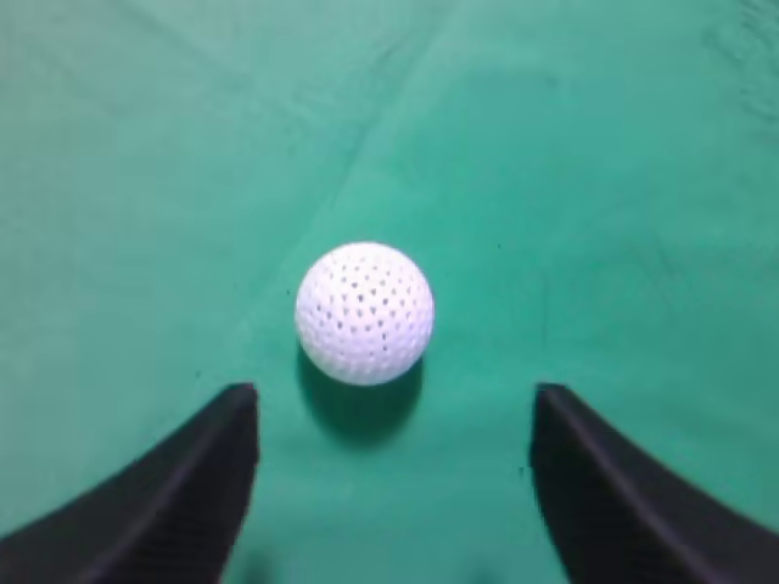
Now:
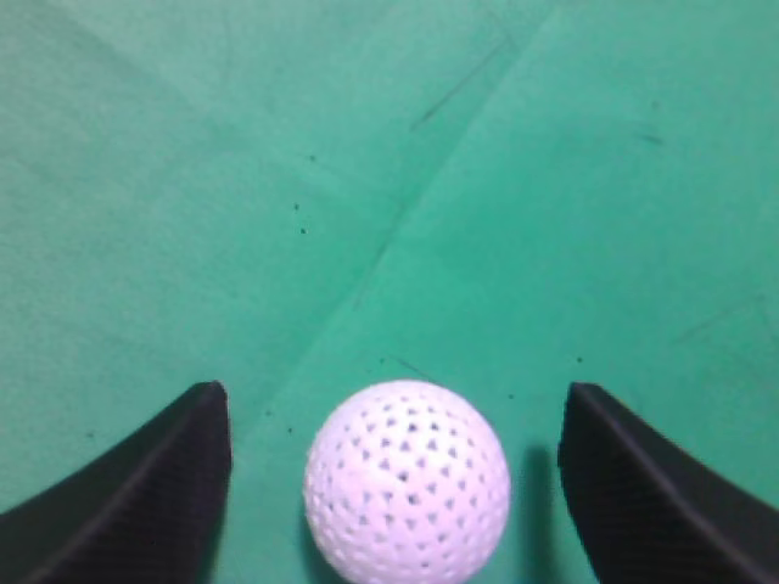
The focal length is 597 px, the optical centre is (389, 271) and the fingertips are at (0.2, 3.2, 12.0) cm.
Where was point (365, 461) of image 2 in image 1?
[331, 279]
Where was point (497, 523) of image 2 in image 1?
[422, 325]
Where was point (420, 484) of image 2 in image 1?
[366, 289]
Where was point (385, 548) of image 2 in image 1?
[344, 331]
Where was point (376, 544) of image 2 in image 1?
[338, 329]
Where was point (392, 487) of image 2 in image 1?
[347, 291]
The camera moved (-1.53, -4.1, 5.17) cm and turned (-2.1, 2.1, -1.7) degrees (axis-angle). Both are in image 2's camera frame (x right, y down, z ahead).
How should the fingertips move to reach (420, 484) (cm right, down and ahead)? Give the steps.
Match in image 1: (366, 289)
Lens distortion: small
With the camera's turn undone = (366, 289) rotated by (2.1, -2.1, 1.7) degrees = (344, 266)
Parallax in y = 266 - 484 = -218 px
Pixels from centre = 266 - 271 = -5 px
Depth = (focal length · move down - pixels from centre · move ahead) / parallax = (597 · (-4.1) - (-5) · 5.17) / (-218) = (-2447.7 - (-25.85)) / (-218) = -2421.85 / (-218) = 11.1 cm
Right of the camera = (x - centre x) · depth / focal length = (420 - 389) · 11.1 / 597 = 0.6 cm
Down from the camera = (y - centre y) · depth / focal length = (484 - 271) · 11.1 / 597 = 4.0 cm
From the fingertips = (right, down, depth) - fingertips = (0.6, 4.0, 11.1) - (0.2, 3.2, 12.0) = (0.4, 0.8, -0.9) cm
Between the fingers? yes
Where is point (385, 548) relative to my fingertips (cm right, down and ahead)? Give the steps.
Match in image 1: (344, 331)
Lens distortion: small
With the camera's turn undone = (344, 331) rotated by (2.1, -2.1, 1.7) degrees = (321, 307)
Parallax in y = 307 - 548 = -241 px
Pixels from centre = 307 - 271 = 36 px
Depth = (focal length · move down - pixels from centre · move ahead) / parallax = (597 · (-4.1) - 36 · 5.17) / (-241) = (-2447.7 - 186.12) / (-241) = -2633.82 / (-241) = 10.9 cm
Right of the camera = (x - centre x) · depth / focal length = (385 - 389) · 10.9 / 597 = -0.1 cm
Down from the camera = (y - centre y) · depth / focal length = (548 - 271) · 10.9 / 597 = 5.1 cm
From the fingertips = (right, down, depth) - fingertips = (-0.1, 5.1, 10.9) - (0.2, 3.2, 12.0) = (-0.3, 1.9, -1.1) cm
Between the fingers? maybe
